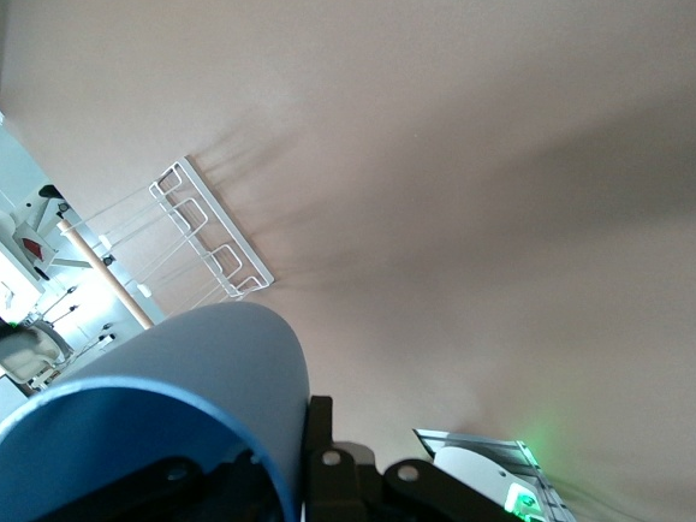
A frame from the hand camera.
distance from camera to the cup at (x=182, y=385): 10.0cm
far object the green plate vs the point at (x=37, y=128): not in this picture
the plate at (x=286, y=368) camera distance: no plate visible
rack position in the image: (x=210, y=235)
